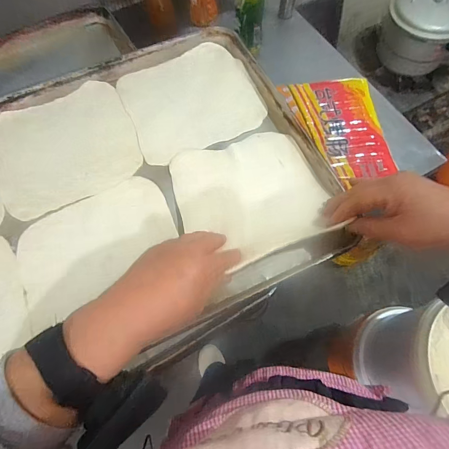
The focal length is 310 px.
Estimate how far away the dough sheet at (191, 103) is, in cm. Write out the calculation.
Edge pixels: (134, 127), (250, 78)
Actual size ≈ 18.6 cm
Apparent size = √((250 − 134)² + (127 − 78)²) = 126 px
Depth = focal length × actual size / apparent size = 310 × 18.6 / 126 = 45.8 cm
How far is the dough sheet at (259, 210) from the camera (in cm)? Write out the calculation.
Edge pixels: (183, 230), (315, 177)
Actual size ≈ 18.0 cm
Apparent size = √((315 − 183)² + (230 − 177)²) = 142 px
Depth = focal length × actual size / apparent size = 310 × 18.0 / 142 = 39.3 cm
